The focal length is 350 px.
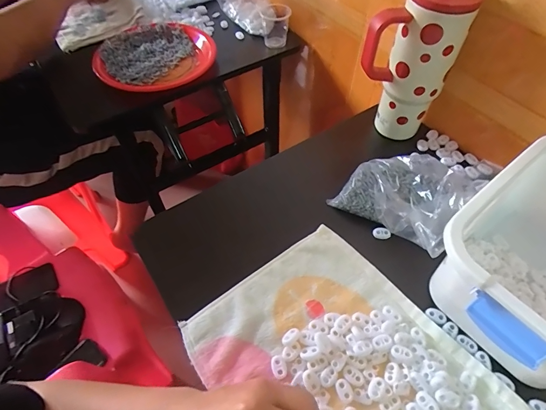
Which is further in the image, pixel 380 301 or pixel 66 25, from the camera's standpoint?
pixel 66 25

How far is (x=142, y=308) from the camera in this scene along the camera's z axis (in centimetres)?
117.0

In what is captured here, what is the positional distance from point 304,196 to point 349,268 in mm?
139

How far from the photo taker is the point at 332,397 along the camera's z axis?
34.5 cm

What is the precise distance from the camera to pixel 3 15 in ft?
2.006

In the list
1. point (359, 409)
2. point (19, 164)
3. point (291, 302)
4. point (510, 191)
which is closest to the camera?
point (359, 409)

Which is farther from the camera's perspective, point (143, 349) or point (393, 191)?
point (143, 349)

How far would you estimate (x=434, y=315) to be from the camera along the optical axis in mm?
396

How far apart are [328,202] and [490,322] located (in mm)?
241

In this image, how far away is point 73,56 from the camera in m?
0.734

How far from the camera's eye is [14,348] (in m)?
0.803

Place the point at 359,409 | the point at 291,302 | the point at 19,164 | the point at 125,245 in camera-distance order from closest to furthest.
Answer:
1. the point at 359,409
2. the point at 291,302
3. the point at 19,164
4. the point at 125,245

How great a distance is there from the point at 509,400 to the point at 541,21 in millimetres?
417

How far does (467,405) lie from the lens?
334 millimetres

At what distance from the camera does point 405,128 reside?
1.829ft

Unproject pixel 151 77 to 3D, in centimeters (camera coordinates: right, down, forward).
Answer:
(-23.8, -25.0, 67.8)

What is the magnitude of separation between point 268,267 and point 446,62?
0.357m

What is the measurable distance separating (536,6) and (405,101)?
174 millimetres

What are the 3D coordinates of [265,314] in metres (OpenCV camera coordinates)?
(-0.008, 0.125, 0.394)

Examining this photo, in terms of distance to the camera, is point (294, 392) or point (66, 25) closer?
point (294, 392)

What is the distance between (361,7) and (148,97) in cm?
42.1

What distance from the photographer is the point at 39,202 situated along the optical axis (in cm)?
94.1

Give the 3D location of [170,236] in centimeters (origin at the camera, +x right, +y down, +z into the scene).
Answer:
(-14.5, 4.4, 48.9)
